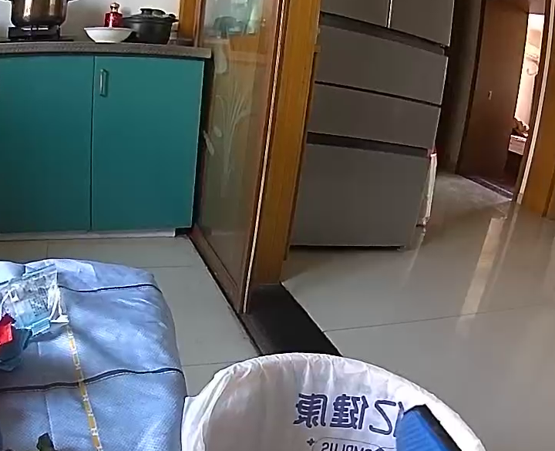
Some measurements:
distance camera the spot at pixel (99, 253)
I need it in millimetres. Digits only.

1722

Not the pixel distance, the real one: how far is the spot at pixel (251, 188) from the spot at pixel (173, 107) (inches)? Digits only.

23.5

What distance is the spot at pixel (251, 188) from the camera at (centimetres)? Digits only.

142.1

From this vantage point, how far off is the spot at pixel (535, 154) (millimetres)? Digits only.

3895

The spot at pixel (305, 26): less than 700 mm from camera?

no

